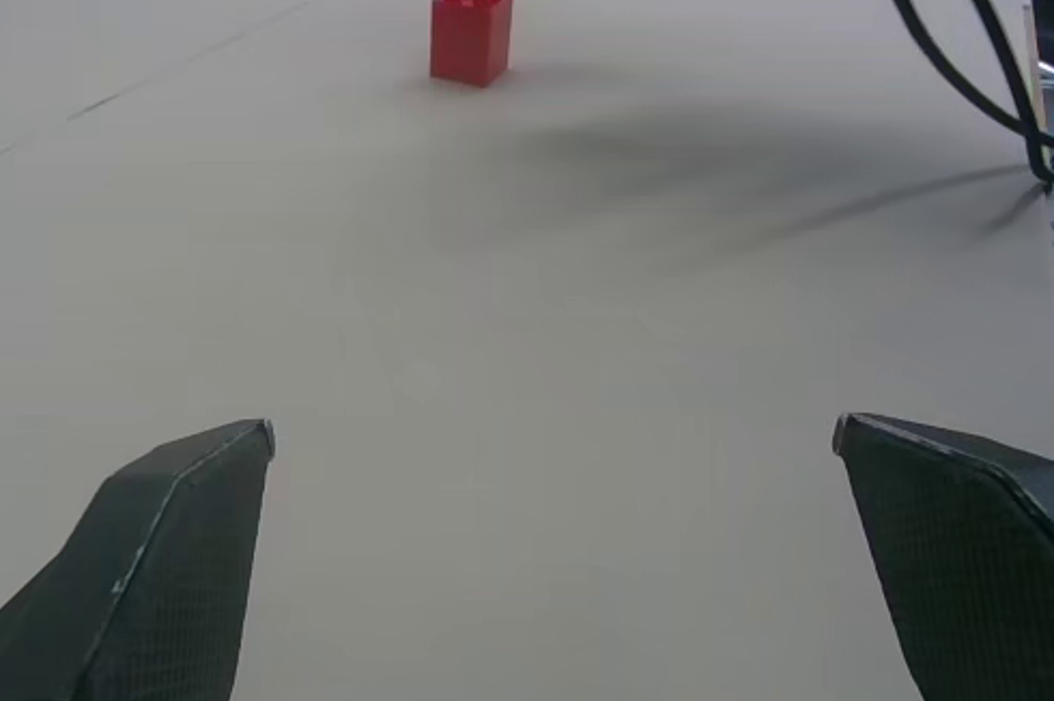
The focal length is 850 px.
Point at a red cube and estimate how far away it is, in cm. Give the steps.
Position in the image: (472, 33)
Opposite edges: (431, 29), (508, 35)
Size in the image = √((508 - 431)² + (35 - 29)²) = 77 px
Real size ≈ 3.7 cm
Distance = focal length · real size / size in the image = 850 · 3.7 / 77 = 40.8 cm
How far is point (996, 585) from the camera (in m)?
0.072
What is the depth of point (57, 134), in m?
0.361
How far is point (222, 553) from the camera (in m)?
0.083
